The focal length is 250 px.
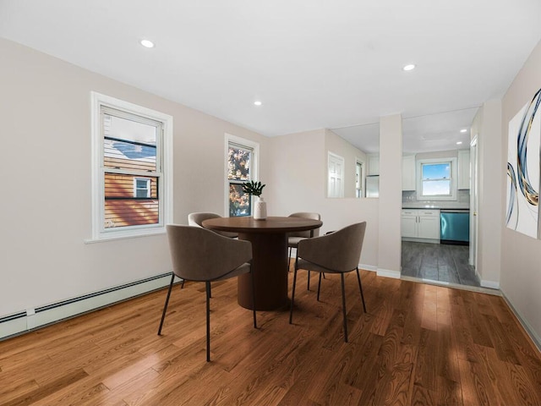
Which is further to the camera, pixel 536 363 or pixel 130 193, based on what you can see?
pixel 130 193

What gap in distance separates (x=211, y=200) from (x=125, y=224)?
4.08 ft

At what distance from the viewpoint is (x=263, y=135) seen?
4.92m

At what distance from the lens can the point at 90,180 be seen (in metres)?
2.49

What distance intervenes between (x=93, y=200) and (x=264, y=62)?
215 centimetres

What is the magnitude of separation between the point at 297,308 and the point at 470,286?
2.35 metres

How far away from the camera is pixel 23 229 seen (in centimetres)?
208

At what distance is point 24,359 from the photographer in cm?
176

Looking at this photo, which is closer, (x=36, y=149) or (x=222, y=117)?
(x=36, y=149)

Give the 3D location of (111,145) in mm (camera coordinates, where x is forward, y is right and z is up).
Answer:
(2732, -1739, 623)

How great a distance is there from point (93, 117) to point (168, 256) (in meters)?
1.77

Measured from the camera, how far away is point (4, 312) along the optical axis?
6.55ft

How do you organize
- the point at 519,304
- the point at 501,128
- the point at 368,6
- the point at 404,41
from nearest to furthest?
1. the point at 368,6
2. the point at 404,41
3. the point at 519,304
4. the point at 501,128

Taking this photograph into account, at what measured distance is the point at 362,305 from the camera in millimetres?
2631

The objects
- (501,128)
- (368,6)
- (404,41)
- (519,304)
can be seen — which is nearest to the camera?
(368,6)

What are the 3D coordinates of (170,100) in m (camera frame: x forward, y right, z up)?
(3.20, -1.28, 1.31)

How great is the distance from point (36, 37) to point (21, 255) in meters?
1.76

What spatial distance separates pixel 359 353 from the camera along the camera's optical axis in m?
1.81

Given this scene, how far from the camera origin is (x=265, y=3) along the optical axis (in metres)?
1.61

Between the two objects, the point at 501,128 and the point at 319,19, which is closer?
the point at 319,19

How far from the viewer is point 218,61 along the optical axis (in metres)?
2.29

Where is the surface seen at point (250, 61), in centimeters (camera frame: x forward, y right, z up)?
(228, -18, 129)

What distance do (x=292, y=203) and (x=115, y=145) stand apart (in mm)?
3044
